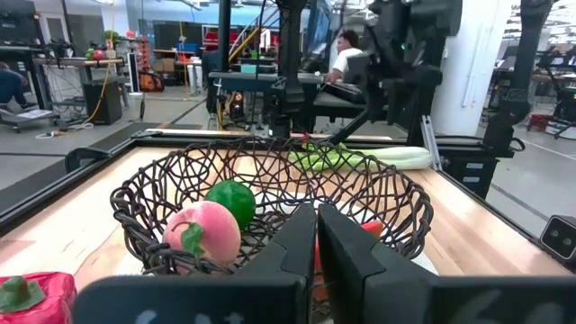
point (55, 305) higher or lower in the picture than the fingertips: Lower.
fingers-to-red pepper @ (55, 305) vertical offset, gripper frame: 11.4cm down.
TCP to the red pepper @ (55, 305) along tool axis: 6.6cm.
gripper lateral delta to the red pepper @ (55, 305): 18.3cm left.
